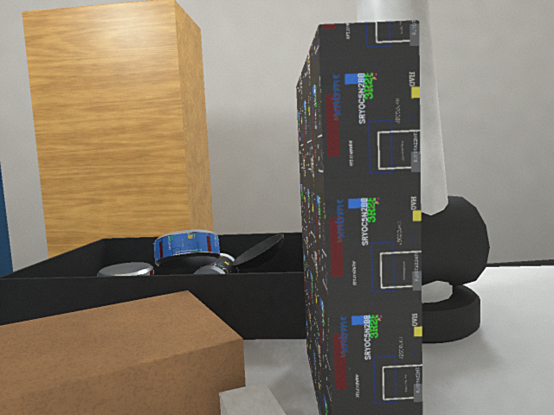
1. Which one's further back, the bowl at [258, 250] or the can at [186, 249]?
the bowl
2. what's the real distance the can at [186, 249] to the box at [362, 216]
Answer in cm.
33.2 cm
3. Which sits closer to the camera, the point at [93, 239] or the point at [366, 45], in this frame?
the point at [366, 45]
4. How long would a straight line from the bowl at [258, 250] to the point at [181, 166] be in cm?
99.8 cm
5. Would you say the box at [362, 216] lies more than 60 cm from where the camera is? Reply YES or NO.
NO
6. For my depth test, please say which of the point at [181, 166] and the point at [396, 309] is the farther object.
the point at [181, 166]
